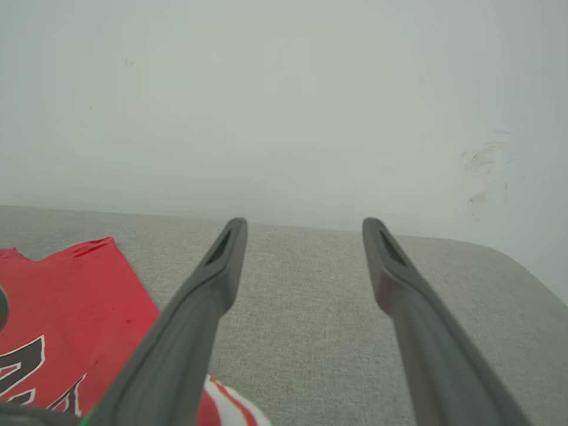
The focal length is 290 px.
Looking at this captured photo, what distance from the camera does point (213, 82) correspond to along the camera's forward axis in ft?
1.894

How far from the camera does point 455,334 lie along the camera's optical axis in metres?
0.059

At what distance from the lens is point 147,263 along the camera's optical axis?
1.191 feet

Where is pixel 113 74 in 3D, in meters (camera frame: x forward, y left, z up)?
(0.593, 0.347, 0.284)

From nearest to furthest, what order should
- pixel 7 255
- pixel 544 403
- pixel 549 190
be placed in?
pixel 544 403, pixel 7 255, pixel 549 190

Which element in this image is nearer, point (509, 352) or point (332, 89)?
point (509, 352)

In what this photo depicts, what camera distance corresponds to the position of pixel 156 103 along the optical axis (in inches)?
23.89

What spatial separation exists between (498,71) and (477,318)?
1.562 feet

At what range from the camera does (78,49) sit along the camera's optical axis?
1.912ft

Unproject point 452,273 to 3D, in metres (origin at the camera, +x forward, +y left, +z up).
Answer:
(0.376, -0.229, -0.082)

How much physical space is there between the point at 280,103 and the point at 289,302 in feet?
1.363

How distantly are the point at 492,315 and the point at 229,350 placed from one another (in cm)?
28.5

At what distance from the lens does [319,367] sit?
24.0 cm

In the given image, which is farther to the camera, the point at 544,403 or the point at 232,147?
the point at 232,147

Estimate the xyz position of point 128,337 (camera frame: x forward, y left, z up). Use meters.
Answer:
(0.254, 0.134, -0.108)

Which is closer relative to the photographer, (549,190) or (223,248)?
(223,248)

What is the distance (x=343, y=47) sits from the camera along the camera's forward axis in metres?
0.526

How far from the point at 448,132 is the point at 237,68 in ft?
1.445

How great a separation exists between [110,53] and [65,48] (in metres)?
0.097

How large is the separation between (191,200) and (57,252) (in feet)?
1.076

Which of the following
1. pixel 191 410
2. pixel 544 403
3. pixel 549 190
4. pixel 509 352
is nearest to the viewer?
pixel 191 410

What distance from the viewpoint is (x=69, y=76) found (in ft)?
1.989

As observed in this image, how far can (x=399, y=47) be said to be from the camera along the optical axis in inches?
20.23
